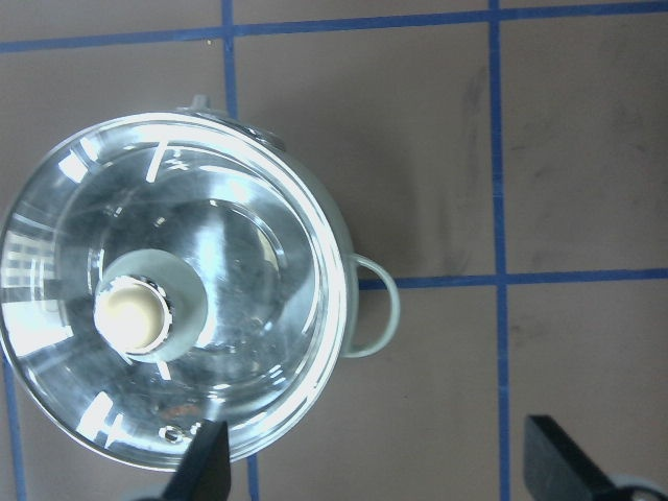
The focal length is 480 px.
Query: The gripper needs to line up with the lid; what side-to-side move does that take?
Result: Left by 111mm.
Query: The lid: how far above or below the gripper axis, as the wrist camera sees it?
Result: Up by 34mm.
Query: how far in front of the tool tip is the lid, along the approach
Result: 134mm.
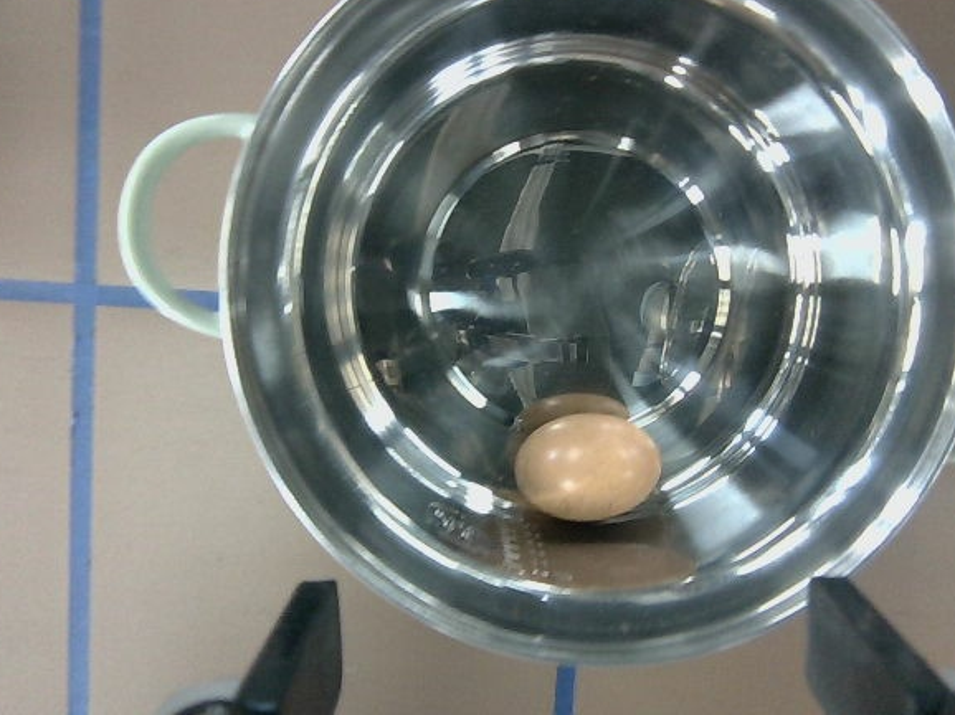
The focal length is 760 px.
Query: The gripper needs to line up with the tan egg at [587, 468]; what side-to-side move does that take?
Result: Right by 19mm.
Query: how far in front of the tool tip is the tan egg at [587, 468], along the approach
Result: 141mm.
